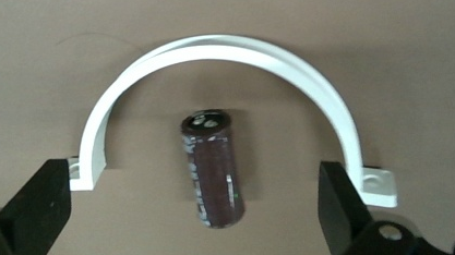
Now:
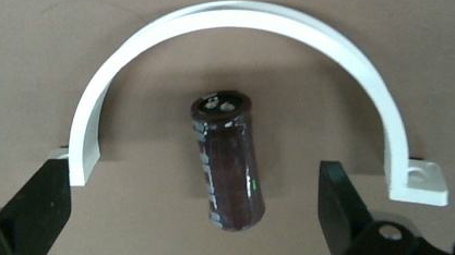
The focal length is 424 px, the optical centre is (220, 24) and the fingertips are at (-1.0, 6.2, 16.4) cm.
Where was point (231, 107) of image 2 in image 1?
[215, 124]
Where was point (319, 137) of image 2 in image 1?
[290, 150]
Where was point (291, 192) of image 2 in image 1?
[268, 196]
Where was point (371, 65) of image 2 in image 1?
[332, 89]
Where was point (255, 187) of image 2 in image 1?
[236, 192]
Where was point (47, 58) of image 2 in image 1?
[61, 82]
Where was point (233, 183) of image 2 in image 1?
[217, 188]
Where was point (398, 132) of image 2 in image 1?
[354, 145]
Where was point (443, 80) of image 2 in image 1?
[394, 100]
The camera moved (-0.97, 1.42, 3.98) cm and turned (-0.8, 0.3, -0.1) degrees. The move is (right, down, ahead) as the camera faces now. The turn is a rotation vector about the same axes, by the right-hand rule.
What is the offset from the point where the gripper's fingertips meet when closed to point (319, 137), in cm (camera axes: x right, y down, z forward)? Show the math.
Same point in image 1: (290, 150)
Lens distortion: small
Without the rotation = (290, 150) rotated by (0.8, -0.3, 0.1) degrees = (287, 144)
Parallax in x = 287 - 319 = -32 px
Pixels from centre = 287 - 220 = 67 px
Depth = (focal length × move right - pixels from centre × move ahead) / parallax = (424 × (-0.97) - 67 × 3.98) / (-32) = (-411.28 - 266.66) / (-32) = -677.94 / (-32) = 21.2 cm
Right of the camera = (x - centre x) × depth / focal length = (319 - 220) × 21.2 / 424 = 4.9 cm
Down from the camera = (y - centre y) × depth / focal length = (137 - 24) × 21.2 / 424 = 5.6 cm
Offset = (right, down, depth) - fingertips = (4.9, 5.6, 21.2) - (-1.0, 6.2, 16.4) = (5.9, -0.6, 4.8) cm
Would the fingertips close on that exact spot? no
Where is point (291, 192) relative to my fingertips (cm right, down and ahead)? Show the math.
Same point in image 1: (268, 196)
Lens distortion: small
Without the rotation = (268, 196) rotated by (0.8, -0.3, 0.1) degrees = (265, 189)
Parallax in x = 265 - 291 = -26 px
Pixels from centre = 265 - 220 = 45 px
Depth = (focal length × move right - pixels from centre × move ahead) / parallax = (424 × (-0.97) - 45 × 3.98) / (-26) = (-411.28 - 179.1) / (-26) = -590.38 / (-26) = 22.7 cm
Right of the camera = (x - centre x) × depth / focal length = (291 - 220) × 22.7 / 424 = 3.8 cm
Down from the camera = (y - centre y) × depth / focal length = (192 - 24) × 22.7 / 424 = 9.0 cm
Offset = (right, down, depth) - fingertips = (3.8, 9.0, 22.7) - (-1.0, 6.2, 16.4) = (4.8, 2.8, 6.3) cm
Would the fingertips close on that exact spot? no
